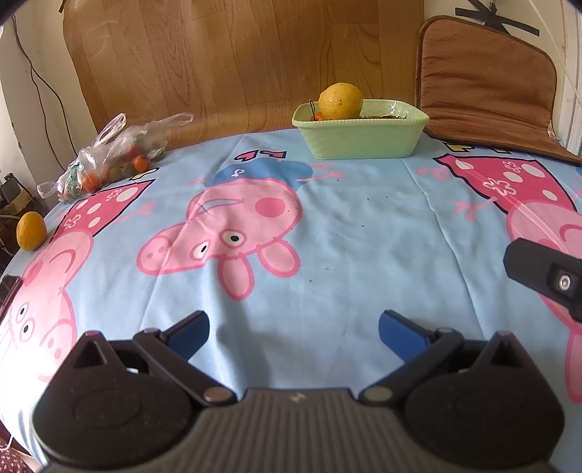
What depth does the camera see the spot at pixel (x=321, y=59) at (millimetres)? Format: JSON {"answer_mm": 407}
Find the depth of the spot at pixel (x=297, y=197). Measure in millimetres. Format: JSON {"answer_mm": 264}
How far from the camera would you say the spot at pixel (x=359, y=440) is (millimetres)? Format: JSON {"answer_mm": 42}
